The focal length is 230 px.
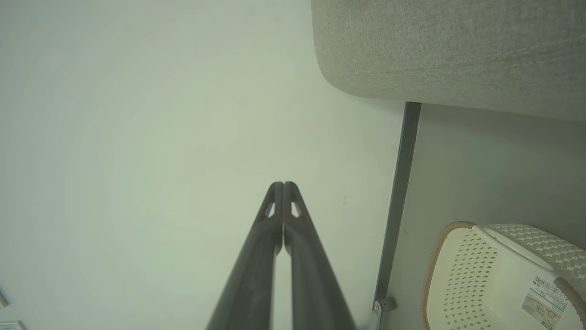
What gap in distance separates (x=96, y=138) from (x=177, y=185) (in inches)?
7.92

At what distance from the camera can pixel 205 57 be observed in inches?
18.66

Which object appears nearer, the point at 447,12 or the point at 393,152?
the point at 447,12

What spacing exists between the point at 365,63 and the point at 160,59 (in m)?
0.43

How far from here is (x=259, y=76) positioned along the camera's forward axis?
51.1 centimetres

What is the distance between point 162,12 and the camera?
42.5 cm

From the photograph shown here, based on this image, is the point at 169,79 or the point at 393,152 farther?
the point at 393,152

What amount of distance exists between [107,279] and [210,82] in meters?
0.65

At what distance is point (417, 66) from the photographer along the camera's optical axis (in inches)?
7.47

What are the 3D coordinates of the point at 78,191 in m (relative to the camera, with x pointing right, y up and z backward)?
(-0.531, -0.019, -0.530)

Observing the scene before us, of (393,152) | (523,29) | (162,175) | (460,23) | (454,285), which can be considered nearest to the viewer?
(523,29)

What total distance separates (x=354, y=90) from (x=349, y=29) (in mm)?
121

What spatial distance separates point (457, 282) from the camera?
46.8 centimetres

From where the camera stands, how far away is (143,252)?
635 millimetres

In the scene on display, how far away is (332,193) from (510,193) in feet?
1.32

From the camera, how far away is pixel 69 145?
48.8 cm

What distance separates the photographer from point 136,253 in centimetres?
63.1

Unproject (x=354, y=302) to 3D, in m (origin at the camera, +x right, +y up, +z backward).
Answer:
(0.243, -0.489, -0.922)

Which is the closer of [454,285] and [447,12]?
[447,12]

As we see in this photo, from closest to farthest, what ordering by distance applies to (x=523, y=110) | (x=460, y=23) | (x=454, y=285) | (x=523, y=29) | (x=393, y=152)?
(x=523, y=29) < (x=460, y=23) < (x=523, y=110) < (x=454, y=285) < (x=393, y=152)

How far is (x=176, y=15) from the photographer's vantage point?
0.43 m

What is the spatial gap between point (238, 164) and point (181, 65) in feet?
0.82

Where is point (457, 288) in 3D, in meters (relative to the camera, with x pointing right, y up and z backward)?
(0.348, -0.224, -0.472)
